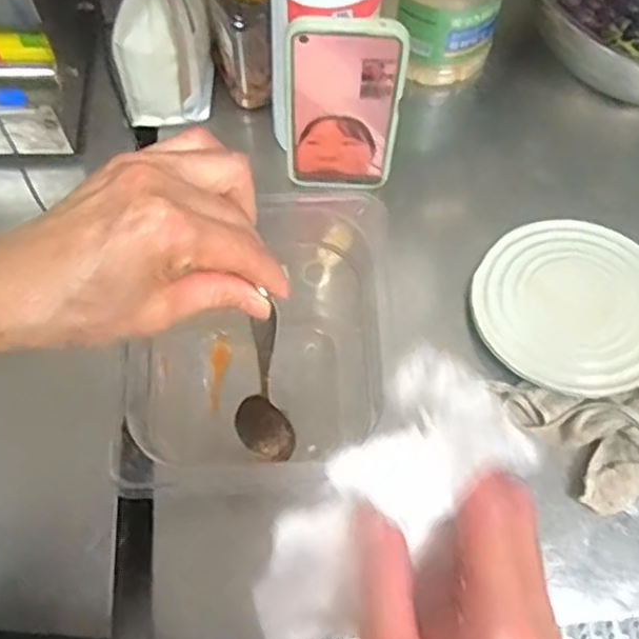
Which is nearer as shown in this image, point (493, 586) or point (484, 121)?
point (493, 586)

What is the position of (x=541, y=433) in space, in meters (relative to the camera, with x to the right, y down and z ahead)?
(0.157, 0.080, 0.524)

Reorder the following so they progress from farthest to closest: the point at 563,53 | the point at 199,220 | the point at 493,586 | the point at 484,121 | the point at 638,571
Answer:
1. the point at 484,121
2. the point at 563,53
3. the point at 638,571
4. the point at 199,220
5. the point at 493,586

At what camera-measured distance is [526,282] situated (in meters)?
0.563

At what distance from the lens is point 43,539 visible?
51.7cm

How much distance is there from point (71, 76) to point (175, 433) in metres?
0.299

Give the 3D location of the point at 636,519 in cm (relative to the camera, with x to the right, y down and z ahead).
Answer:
(21.9, 13.8, 51.2)

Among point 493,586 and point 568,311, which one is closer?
point 493,586

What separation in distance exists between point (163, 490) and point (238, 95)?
32.6 centimetres

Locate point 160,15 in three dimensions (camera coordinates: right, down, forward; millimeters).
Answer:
(-114, -219, 535)

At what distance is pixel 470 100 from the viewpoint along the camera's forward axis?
26.37 inches

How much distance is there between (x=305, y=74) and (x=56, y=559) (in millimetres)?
369

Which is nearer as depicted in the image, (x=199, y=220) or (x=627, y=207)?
(x=199, y=220)

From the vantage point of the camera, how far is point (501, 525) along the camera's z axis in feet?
0.824

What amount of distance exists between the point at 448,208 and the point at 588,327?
23.3 centimetres

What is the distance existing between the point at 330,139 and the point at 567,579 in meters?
0.352

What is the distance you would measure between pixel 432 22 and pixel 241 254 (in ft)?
1.213

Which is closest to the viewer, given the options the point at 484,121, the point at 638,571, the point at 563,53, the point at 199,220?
the point at 199,220

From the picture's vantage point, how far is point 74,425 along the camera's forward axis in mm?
543

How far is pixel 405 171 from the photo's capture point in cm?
70.4

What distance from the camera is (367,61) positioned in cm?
48.0

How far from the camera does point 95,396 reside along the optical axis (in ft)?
1.800

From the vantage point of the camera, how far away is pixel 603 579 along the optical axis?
1.630ft
